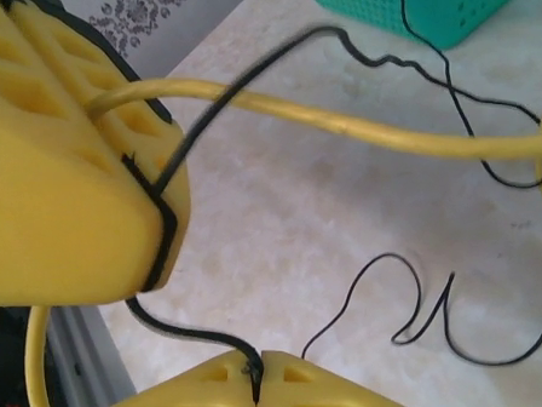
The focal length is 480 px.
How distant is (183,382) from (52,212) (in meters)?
0.04

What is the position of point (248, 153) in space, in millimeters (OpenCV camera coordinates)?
(-20, -45, 429)

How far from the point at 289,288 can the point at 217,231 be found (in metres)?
0.10

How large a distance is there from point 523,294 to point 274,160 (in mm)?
221

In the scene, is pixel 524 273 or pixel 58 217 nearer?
pixel 58 217

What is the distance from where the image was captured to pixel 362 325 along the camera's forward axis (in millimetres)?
275

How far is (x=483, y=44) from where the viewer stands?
35.7 cm

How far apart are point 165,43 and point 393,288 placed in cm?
53.6

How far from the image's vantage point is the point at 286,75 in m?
0.47

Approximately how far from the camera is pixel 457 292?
0.847 feet

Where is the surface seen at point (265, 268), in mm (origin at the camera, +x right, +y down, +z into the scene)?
(-4, 46, 338)

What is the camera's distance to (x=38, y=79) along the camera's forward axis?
0.07 meters

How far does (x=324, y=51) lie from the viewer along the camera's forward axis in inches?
18.23

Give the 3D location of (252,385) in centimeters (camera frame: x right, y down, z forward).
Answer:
(-0.3, 2.9, 7.6)

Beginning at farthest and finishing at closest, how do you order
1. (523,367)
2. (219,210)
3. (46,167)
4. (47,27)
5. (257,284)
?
(219,210), (257,284), (523,367), (47,27), (46,167)

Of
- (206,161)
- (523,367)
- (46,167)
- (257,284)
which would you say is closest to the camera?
(46,167)

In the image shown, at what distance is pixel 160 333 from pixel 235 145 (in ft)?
0.61

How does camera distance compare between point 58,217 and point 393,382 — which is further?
point 393,382

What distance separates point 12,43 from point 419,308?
23.9 centimetres

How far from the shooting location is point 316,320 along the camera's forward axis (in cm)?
29.2

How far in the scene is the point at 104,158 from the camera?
0.224 ft

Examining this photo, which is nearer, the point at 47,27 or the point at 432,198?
the point at 47,27

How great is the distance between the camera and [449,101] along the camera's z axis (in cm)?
34.1
